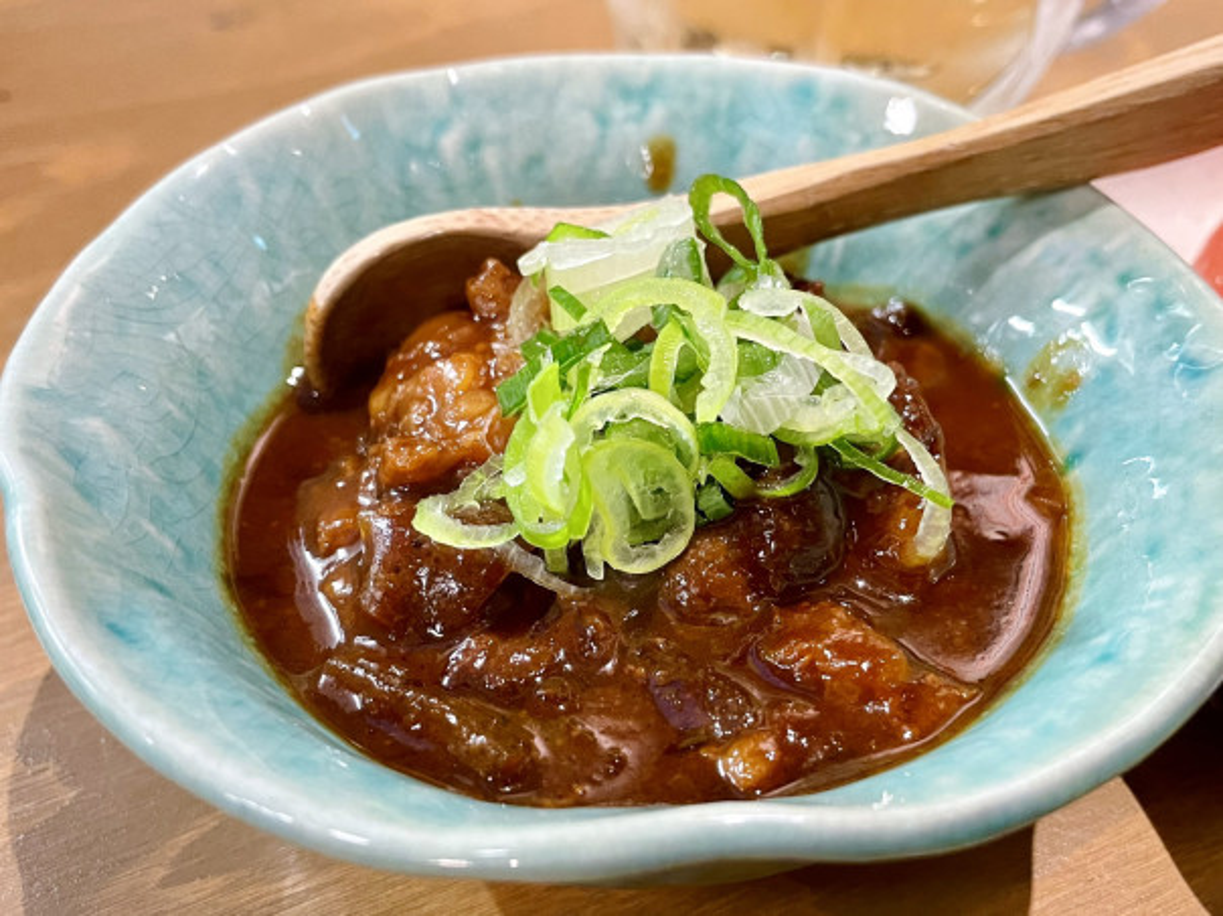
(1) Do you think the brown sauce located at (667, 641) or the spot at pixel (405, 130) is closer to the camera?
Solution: the brown sauce located at (667, 641)
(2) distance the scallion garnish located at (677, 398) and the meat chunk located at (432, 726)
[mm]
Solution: 40 mm
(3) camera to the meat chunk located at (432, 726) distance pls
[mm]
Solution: 143 mm
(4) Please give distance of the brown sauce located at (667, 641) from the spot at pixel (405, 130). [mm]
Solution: 78 mm
